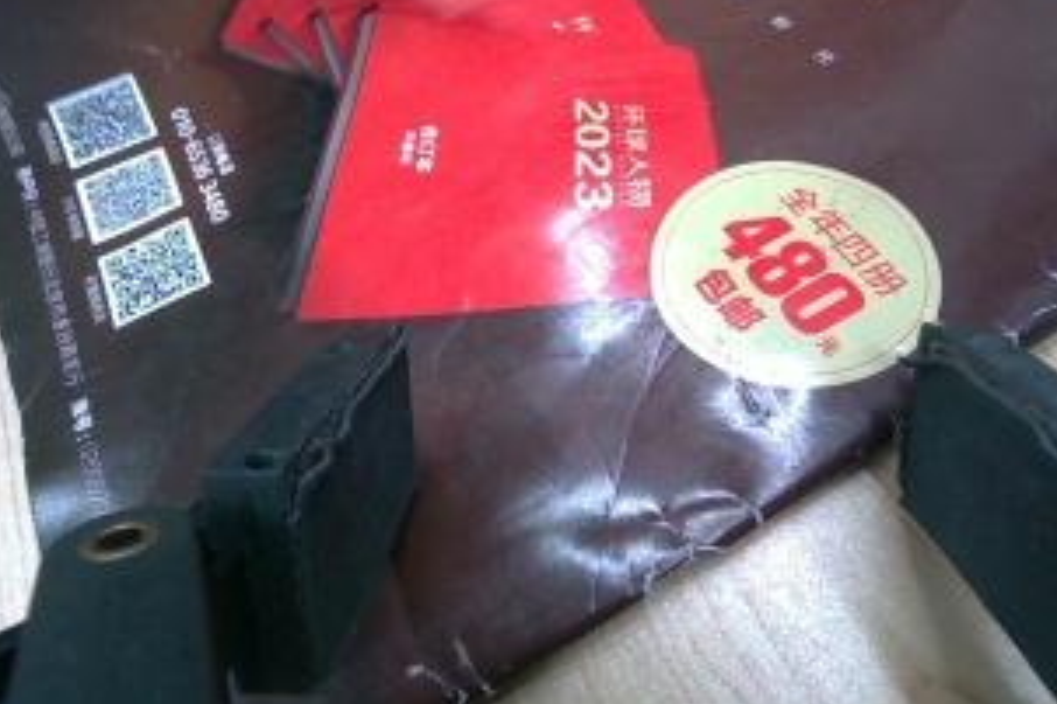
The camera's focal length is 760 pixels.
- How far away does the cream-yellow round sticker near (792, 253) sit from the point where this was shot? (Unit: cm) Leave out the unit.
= 11.7
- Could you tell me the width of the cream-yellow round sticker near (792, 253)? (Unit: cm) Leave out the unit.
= 4.3
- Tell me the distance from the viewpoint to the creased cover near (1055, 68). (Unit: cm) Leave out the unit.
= 13.4
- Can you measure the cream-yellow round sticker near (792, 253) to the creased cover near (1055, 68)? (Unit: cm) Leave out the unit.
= 6.4
